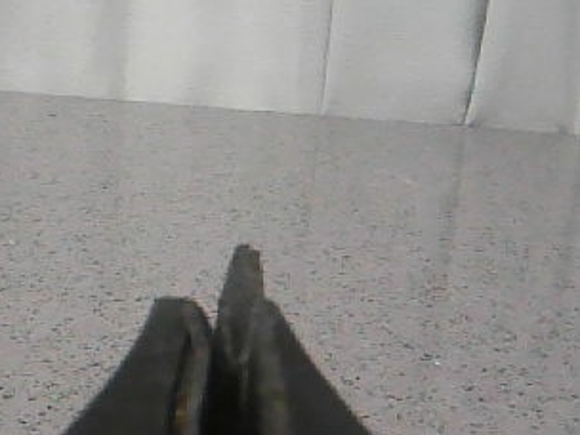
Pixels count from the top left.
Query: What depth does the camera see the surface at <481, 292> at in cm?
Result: I'd say 44.9 cm.
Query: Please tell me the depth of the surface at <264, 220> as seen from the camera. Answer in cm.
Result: 51.5 cm.
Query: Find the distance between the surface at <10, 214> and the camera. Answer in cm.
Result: 48.7 cm.
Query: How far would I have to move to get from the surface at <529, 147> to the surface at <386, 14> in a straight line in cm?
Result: Around 14.9 cm.
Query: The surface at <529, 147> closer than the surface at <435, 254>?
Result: No
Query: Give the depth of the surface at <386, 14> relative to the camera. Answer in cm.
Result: It's 72.9 cm away.
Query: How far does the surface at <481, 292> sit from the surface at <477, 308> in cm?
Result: approx 2.1 cm
